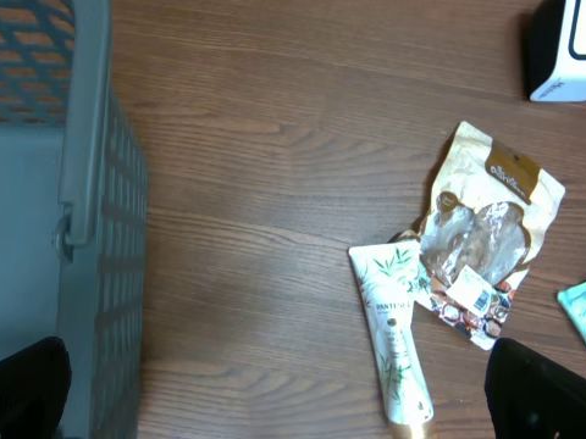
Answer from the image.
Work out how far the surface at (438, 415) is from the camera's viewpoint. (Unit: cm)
46.3 cm
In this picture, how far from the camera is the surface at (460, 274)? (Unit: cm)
44.7 cm
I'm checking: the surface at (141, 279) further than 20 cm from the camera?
yep
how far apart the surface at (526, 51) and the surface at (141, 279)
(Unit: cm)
54.6 cm
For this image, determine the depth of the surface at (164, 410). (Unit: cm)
42.7 cm
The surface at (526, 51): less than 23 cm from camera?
nope
